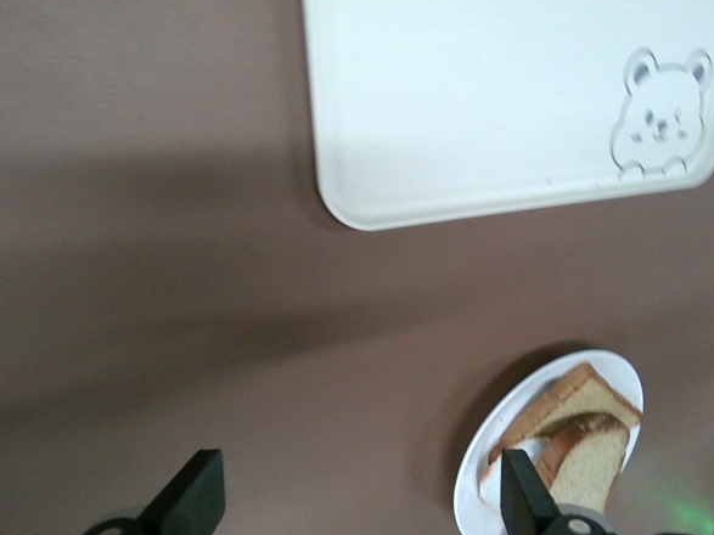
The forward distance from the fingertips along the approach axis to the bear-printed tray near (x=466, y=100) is 0.17 meters.
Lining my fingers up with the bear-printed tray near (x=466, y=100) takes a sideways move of 0.06 meters right.
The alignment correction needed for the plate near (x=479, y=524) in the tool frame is 0.09 meters right and 0.19 meters down.
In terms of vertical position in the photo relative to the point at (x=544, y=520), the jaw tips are further up.
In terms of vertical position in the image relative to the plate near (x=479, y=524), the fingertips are further up.
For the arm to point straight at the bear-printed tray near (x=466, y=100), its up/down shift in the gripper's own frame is 0.17 meters up.
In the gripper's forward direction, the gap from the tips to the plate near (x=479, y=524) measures 0.26 meters.
